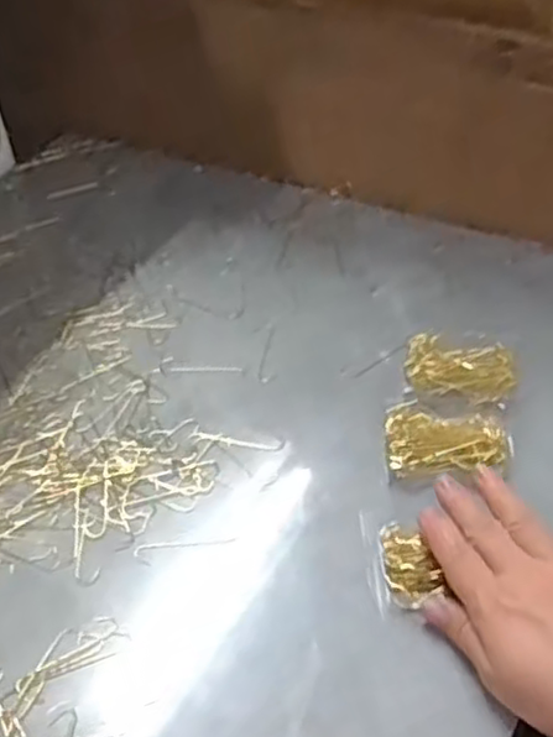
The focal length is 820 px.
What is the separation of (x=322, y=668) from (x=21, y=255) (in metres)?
0.478

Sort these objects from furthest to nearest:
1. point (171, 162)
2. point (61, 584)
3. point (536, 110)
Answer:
1. point (171, 162)
2. point (536, 110)
3. point (61, 584)

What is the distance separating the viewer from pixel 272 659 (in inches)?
16.15

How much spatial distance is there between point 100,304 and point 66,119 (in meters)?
0.315

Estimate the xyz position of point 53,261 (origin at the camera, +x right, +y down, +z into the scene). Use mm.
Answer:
(-186, -81, 726)

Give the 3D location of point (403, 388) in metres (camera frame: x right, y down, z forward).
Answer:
(0.086, 0.018, 0.564)

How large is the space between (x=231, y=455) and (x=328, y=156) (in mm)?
347

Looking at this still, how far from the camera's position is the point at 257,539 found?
1.566 ft

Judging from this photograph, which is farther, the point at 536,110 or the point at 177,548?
the point at 536,110

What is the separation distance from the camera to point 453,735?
0.369 meters

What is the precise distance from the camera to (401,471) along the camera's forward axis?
19.65 inches

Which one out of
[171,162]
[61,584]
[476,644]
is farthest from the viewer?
[171,162]

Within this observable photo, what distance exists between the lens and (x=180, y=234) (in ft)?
2.459

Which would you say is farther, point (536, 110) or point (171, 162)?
point (171, 162)

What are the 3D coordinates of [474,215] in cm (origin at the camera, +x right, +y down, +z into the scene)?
(16.7, -11.9, 74.2)

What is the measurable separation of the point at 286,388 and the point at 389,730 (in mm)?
269

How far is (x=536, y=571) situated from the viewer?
39.6 cm

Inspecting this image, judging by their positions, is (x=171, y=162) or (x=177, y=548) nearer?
(x=177, y=548)

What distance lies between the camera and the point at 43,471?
1.727 feet

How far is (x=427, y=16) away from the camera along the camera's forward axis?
66.5cm

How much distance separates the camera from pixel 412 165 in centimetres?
74.1

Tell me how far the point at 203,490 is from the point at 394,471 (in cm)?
12.0

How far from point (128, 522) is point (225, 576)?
75 millimetres
